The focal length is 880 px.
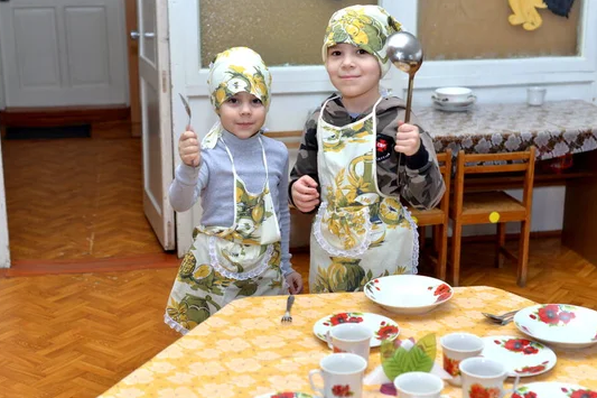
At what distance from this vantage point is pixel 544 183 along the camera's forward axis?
4.37 m

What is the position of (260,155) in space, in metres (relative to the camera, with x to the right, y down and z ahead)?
(-0.11, -0.12, 2.44)

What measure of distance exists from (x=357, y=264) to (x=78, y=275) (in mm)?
1986

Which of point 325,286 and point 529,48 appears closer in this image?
point 325,286

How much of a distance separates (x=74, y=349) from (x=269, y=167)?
1261mm

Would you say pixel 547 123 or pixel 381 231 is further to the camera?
pixel 547 123

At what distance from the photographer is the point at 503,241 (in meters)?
4.12

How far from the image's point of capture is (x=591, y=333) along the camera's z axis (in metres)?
1.74

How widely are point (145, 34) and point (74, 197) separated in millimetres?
1344

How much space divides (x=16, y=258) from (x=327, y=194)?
7.69ft

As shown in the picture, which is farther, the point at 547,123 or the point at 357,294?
the point at 547,123

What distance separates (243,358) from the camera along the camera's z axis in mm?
1682

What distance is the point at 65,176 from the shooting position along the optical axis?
5.63 metres

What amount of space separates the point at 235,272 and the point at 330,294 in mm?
487

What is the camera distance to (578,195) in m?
4.28

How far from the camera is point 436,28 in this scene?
4109 mm

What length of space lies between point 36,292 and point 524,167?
2.14 meters

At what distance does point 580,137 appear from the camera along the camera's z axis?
3.73 metres

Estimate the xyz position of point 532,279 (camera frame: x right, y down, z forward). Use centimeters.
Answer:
(106, 37, 397)

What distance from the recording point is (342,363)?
59.2 inches

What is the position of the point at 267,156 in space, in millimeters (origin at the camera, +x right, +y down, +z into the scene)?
(-88, -119, 2450)

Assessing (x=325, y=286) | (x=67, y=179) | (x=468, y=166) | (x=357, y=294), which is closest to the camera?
(x=357, y=294)

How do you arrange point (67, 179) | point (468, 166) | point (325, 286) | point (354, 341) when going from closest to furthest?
point (354, 341)
point (325, 286)
point (468, 166)
point (67, 179)
